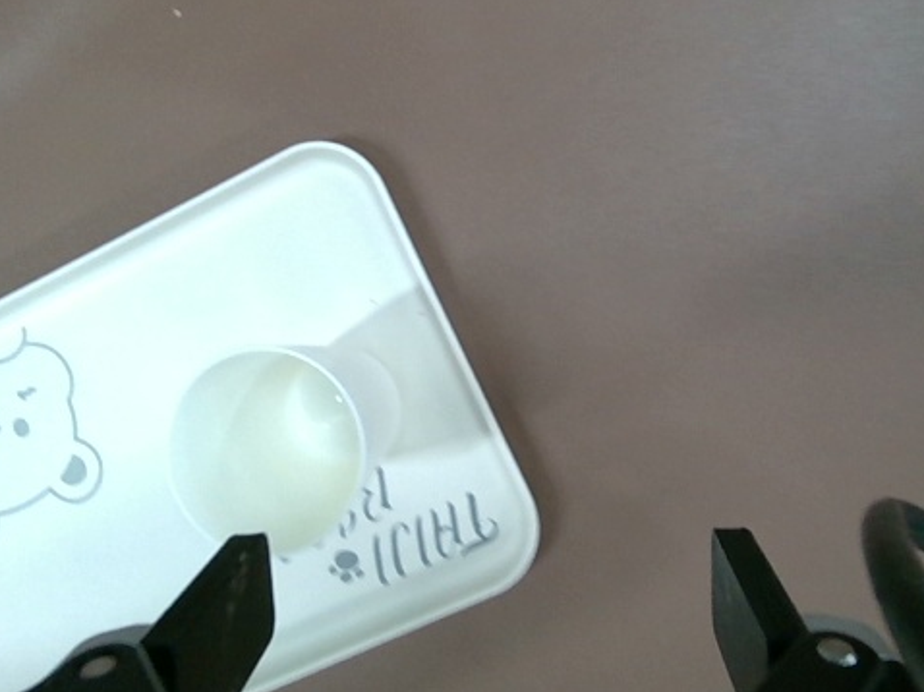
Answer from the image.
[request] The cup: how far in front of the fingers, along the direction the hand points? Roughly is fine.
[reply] 17 centimetres.
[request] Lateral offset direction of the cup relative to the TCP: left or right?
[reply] Left.
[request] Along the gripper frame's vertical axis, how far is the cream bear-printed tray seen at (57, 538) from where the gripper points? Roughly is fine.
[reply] 10 centimetres down.
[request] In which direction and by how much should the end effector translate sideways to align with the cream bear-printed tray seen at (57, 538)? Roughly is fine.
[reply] 23 centimetres to the left.
